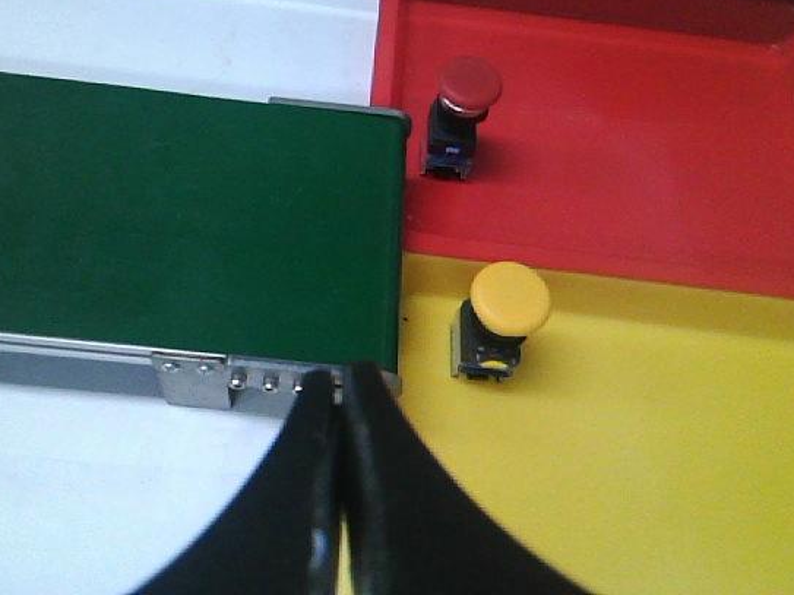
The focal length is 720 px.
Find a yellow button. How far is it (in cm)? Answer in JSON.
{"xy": [509, 296], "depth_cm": 33.5}
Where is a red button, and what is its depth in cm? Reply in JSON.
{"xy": [471, 84], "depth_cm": 40.2}
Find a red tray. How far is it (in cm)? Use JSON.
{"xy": [642, 152], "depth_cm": 48.2}
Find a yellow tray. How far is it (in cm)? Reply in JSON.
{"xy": [639, 452], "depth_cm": 37.8}
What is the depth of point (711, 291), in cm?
39.6
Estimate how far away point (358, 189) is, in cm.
37.0
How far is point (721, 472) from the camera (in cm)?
37.5
